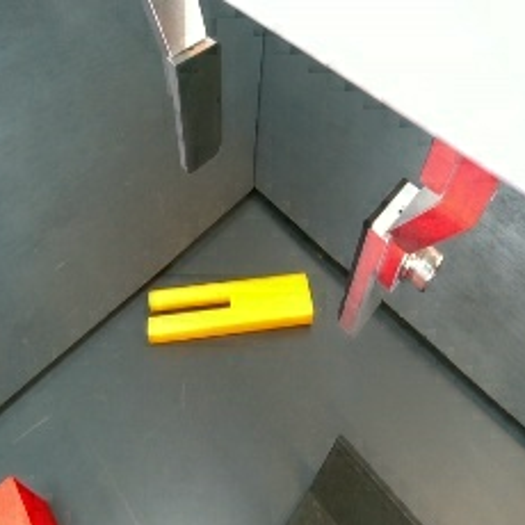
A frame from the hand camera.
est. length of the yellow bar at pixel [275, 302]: 0.15 metres
